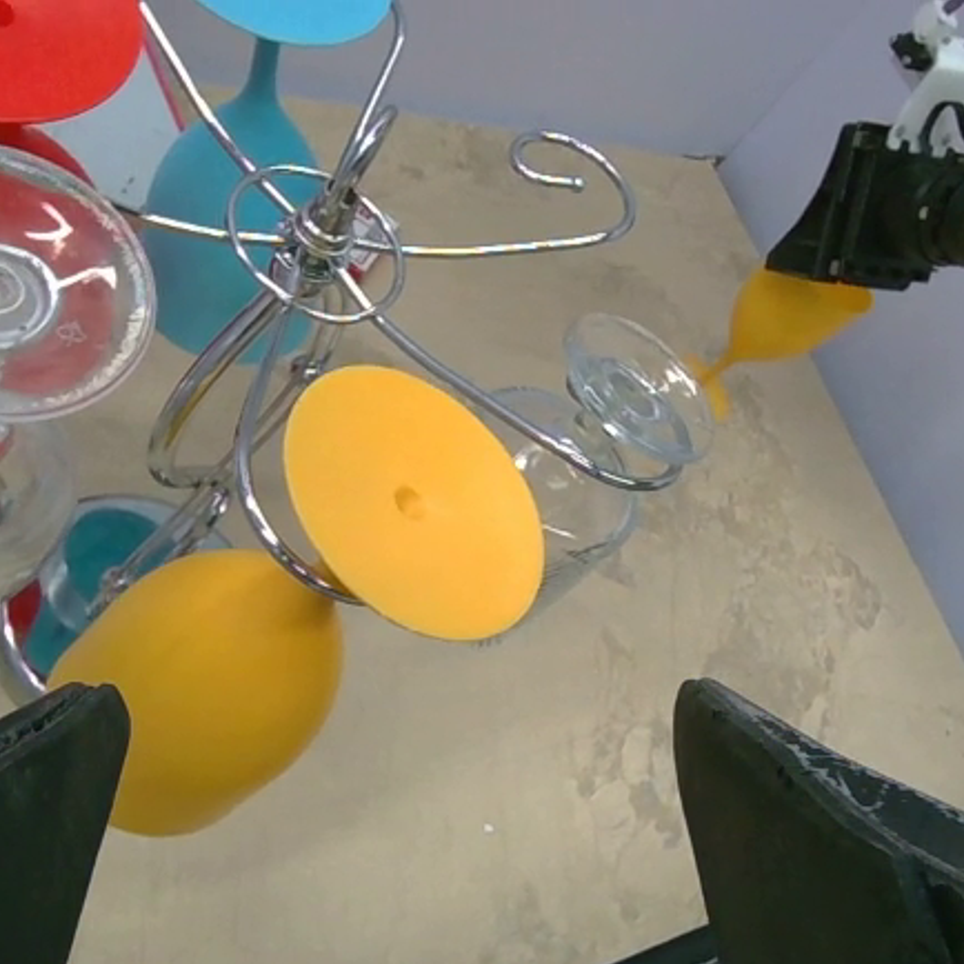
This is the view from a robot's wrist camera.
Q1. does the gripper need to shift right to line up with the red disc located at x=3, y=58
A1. No

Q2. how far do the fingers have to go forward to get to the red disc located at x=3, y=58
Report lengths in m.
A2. 0.177

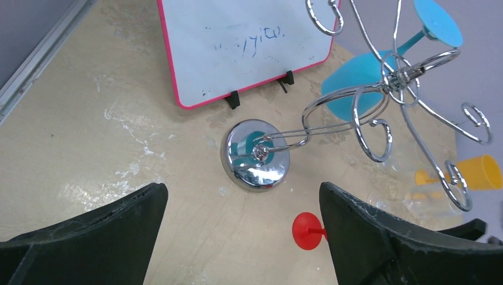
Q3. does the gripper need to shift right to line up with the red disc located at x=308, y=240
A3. Yes

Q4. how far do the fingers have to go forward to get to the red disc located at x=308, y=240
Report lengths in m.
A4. 0.123

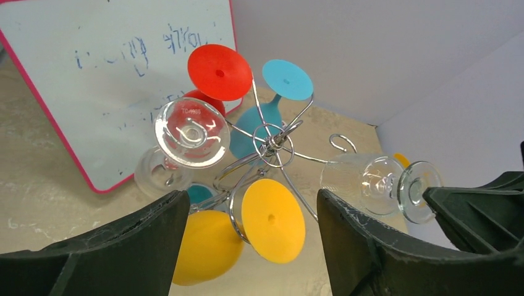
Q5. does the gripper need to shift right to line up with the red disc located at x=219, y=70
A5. No

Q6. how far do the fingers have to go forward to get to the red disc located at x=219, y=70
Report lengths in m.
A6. 0.188

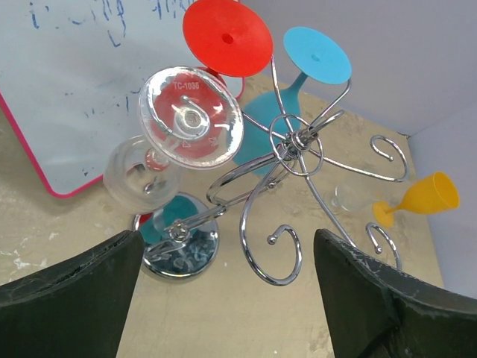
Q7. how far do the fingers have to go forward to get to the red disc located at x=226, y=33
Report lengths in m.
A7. 0.178

